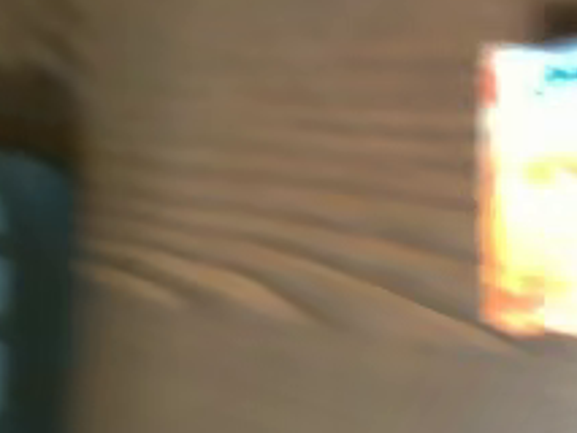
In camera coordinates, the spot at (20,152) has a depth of 389 mm.
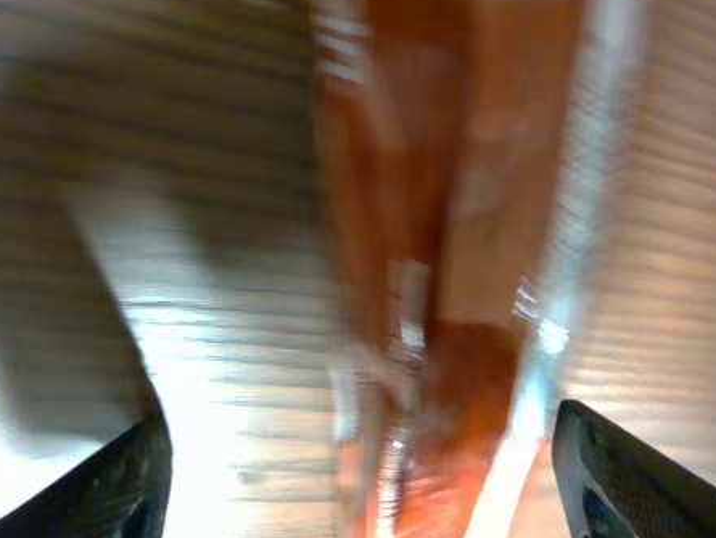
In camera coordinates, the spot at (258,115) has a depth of 76 mm.
